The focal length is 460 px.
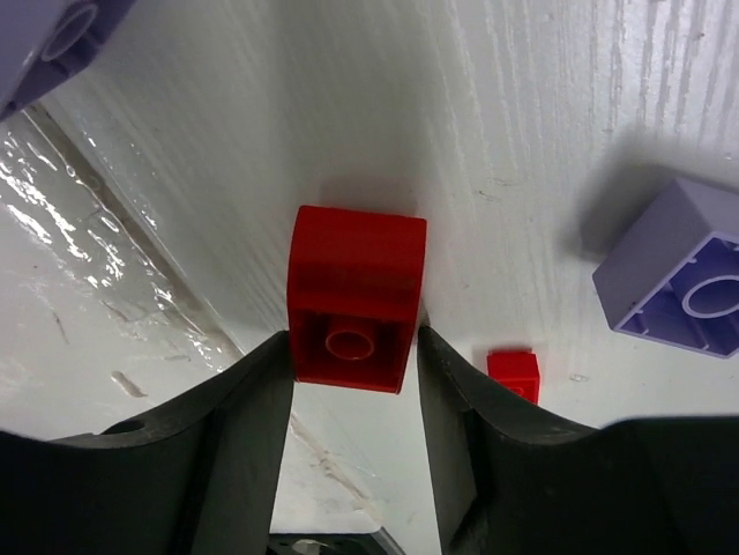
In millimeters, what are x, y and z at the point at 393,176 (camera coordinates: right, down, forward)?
(5, -25, 108)

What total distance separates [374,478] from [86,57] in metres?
0.213

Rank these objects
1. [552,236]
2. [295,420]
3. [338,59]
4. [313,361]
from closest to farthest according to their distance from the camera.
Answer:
[338,59], [552,236], [313,361], [295,420]

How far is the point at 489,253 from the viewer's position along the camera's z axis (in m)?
0.122

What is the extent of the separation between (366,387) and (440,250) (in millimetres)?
48

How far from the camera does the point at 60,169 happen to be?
0.375 feet

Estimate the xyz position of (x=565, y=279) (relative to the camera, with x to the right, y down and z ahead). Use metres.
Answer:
(0.054, 0.000, 0.126)

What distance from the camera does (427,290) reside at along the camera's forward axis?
5.28 inches

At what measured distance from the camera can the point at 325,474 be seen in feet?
0.759

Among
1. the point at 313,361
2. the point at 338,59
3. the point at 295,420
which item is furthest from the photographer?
the point at 295,420

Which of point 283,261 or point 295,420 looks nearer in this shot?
point 283,261

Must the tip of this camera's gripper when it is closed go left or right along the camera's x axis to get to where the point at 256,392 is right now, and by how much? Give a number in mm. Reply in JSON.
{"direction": "left", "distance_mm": 20}

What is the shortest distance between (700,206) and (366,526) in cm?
27.5

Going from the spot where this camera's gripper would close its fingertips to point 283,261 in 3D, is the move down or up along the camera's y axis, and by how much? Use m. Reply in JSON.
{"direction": "up", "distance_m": 0.025}

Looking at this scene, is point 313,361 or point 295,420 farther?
point 295,420

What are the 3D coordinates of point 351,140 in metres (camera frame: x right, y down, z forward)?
(-0.005, -0.032, 0.103)

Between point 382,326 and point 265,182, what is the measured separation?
0.163 ft

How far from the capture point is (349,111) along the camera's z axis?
0.322ft

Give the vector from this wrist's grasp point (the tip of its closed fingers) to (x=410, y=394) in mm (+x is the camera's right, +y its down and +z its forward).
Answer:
(20, 24, 25)

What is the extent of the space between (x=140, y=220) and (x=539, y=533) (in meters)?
0.119

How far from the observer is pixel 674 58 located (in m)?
0.085

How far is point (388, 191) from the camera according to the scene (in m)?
0.111

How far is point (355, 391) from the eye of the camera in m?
0.176

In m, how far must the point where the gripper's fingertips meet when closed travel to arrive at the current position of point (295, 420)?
0.066

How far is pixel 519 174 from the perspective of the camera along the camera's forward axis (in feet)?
0.344

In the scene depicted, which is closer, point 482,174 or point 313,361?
point 482,174
